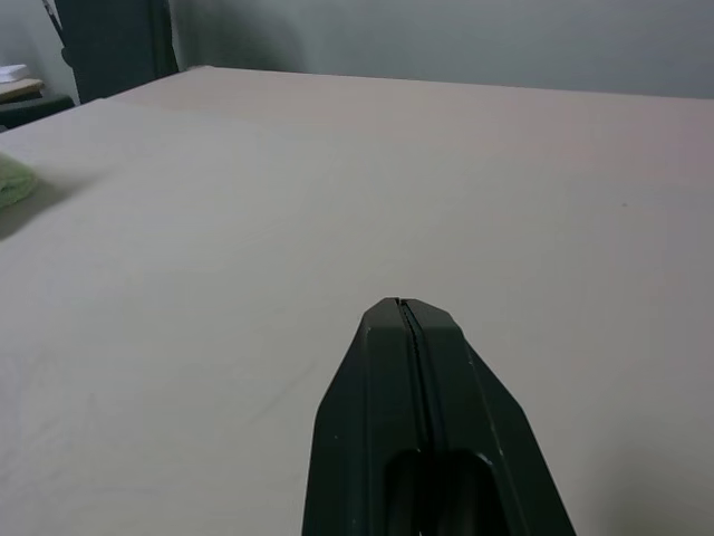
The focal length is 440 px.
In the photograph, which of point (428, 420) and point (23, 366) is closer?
point (428, 420)

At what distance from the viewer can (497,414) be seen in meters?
0.064

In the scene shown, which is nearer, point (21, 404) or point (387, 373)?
point (387, 373)

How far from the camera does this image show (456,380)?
0.067 meters

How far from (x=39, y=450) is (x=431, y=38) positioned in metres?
0.871

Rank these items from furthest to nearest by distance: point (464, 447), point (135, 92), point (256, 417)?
point (135, 92) > point (256, 417) > point (464, 447)

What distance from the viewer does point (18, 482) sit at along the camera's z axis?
0.179 meters

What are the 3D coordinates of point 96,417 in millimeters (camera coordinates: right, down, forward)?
(-117, 69, 201)

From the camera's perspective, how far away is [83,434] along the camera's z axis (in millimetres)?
195

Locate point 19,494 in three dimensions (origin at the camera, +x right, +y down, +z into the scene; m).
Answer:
(-0.133, 0.091, 0.175)

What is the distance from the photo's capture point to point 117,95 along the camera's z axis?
802 millimetres

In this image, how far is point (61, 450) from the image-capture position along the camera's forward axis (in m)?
0.190

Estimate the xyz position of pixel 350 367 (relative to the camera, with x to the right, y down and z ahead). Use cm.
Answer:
(0.0, 1.6, 7.0)

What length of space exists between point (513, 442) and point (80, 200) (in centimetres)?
44.6

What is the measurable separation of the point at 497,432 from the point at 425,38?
907 mm

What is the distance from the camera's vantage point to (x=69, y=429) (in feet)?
0.650

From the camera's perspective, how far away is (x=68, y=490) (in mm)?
174

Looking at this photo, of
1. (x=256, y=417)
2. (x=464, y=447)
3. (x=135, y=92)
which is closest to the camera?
(x=464, y=447)

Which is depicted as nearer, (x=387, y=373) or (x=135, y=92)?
(x=387, y=373)

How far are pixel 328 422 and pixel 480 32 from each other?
2.957ft

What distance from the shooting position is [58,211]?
39.0 cm

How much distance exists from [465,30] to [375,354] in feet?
2.925
